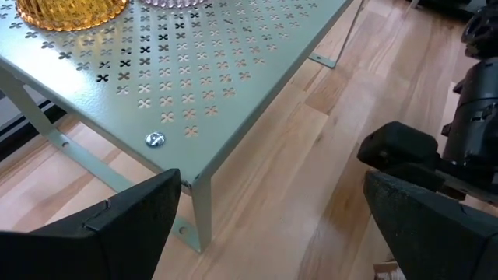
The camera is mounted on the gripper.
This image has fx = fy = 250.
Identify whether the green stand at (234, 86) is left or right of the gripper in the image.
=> Left
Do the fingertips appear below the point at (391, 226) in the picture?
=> No
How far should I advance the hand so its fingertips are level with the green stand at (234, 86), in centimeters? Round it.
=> 5 cm
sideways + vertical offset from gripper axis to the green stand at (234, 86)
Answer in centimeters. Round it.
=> Left: 2 cm, then up: 4 cm
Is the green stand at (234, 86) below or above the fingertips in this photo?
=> Above
